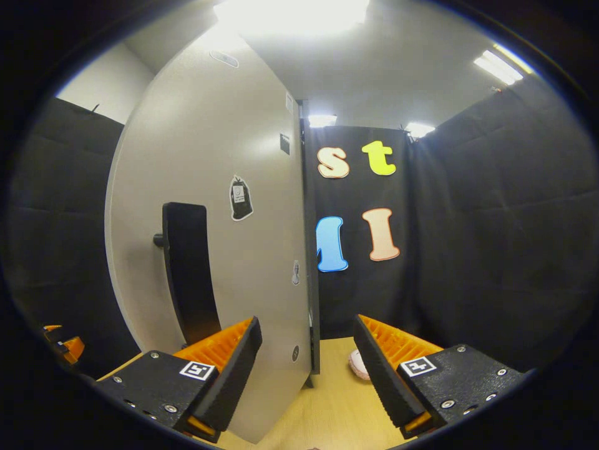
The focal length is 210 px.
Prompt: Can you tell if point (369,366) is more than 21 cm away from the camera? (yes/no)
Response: no

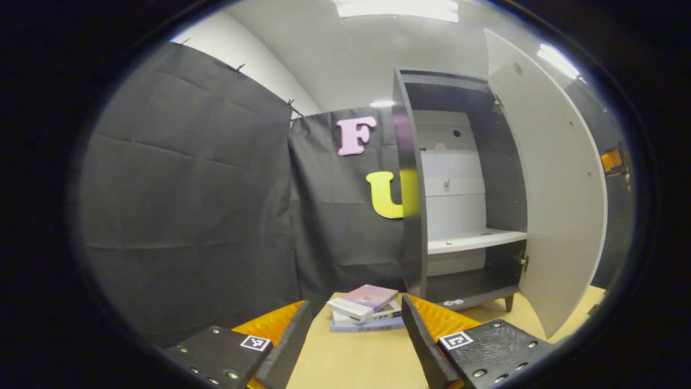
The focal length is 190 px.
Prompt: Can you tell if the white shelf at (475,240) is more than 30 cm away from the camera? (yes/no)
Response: yes

